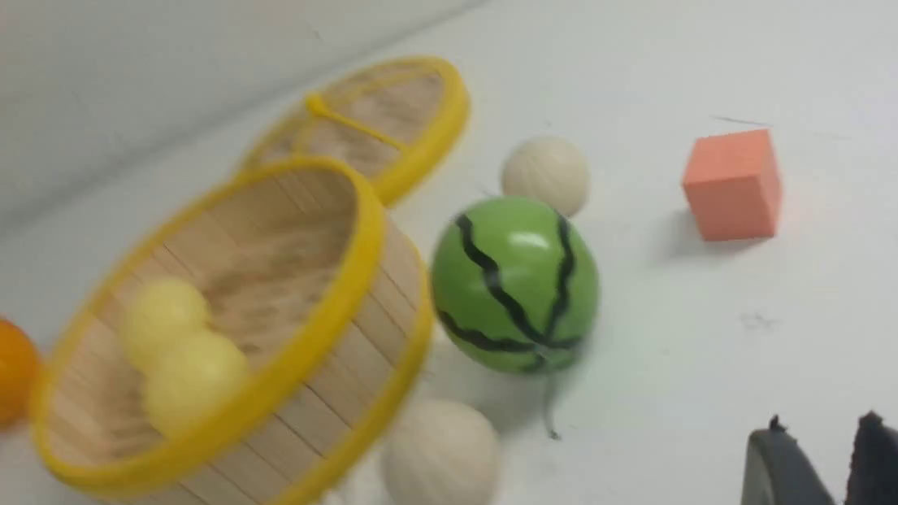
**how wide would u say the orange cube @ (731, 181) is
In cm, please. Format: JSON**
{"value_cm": 4.4}

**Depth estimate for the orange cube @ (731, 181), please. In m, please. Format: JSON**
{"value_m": 0.321}

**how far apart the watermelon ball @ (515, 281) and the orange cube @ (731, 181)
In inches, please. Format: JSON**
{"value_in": 4.2}

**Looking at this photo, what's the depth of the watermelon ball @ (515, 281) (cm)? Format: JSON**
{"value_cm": 29.1}

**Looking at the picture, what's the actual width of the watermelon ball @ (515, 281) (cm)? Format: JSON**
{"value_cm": 7.0}

